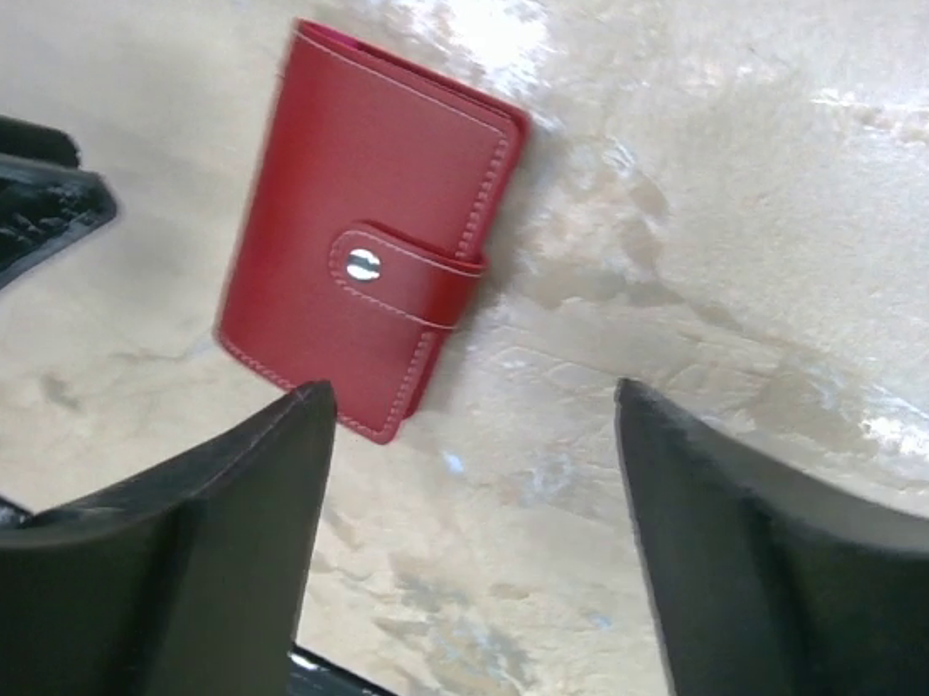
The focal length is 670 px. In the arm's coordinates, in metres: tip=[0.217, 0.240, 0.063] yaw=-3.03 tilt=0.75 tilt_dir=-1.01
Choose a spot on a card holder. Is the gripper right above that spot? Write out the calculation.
Card holder: pixel (388, 159)
Going straight down, the gripper lands at: (541, 342)
Gap right in the picture ~ -0.035 m
Gap up in the picture ~ 0.052 m
Picture right, in the arm's axes = (cos(yaw), sin(yaw)) = (cos(-3.03), sin(-3.03)) = (-0.994, -0.111)
Picture up, in the arm's axes = (-sin(yaw), cos(yaw)) = (0.111, -0.994)
Move = gap right * picture right + gap up * picture up = -0.035 * (-0.994, -0.111) + 0.052 * (0.111, -0.994) = (0.041, -0.048) m
New position = tip + move = (0.217, 0.240) + (0.041, -0.048) = (0.258, 0.192) m
Distance to move = sqrt(0.041**2 + (-0.048)**2) = 0.063 m
Lined up (within 0.02 m)? 0.063 >= 0.02, so no
